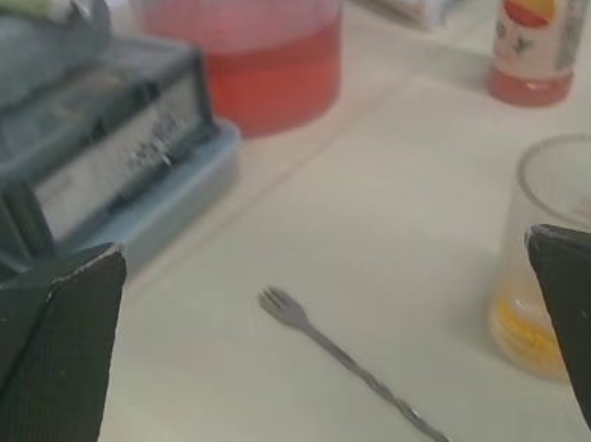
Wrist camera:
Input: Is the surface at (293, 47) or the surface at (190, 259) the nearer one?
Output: surface at (190, 259)
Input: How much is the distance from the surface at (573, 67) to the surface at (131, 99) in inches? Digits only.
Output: 13.0
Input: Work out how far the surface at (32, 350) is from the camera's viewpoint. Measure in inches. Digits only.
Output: 2.6
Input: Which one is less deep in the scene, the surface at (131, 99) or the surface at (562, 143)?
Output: surface at (562, 143)
